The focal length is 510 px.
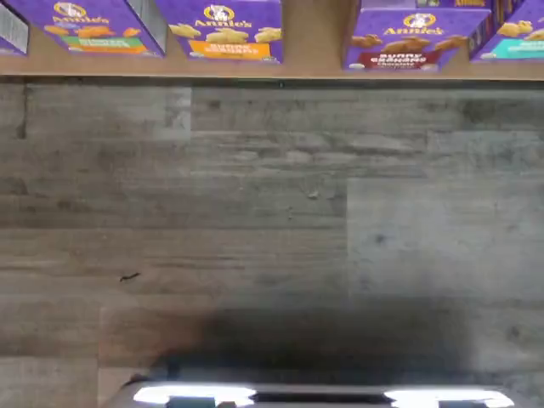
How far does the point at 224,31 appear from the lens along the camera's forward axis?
0.629 m

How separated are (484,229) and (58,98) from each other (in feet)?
2.305

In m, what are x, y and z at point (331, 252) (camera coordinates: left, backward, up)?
(-0.082, -0.802, -0.062)

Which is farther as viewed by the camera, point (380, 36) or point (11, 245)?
point (11, 245)

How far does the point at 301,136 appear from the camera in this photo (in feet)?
2.662

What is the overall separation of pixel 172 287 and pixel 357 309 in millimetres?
292

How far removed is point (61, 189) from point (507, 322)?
725 mm

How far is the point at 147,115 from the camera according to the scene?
2.681 ft

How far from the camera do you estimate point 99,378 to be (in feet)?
2.620

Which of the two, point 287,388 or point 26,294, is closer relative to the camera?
point 287,388

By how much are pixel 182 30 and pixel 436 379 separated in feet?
2.032

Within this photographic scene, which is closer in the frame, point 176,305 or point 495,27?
point 495,27

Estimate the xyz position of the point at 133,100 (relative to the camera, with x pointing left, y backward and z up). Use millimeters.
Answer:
(231, -819, 179)

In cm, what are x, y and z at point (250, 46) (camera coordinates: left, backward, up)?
(3.8, -67.3, 21.9)

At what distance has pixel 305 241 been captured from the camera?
803mm

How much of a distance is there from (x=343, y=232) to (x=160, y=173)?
0.305 m

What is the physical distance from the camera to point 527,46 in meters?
0.686

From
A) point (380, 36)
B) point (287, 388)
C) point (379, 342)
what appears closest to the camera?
point (287, 388)

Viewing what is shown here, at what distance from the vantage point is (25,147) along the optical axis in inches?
32.26

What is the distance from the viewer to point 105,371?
2.621 ft

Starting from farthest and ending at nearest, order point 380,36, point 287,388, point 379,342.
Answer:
1. point 379,342
2. point 380,36
3. point 287,388

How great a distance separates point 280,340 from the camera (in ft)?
2.614

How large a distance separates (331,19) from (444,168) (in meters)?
0.285
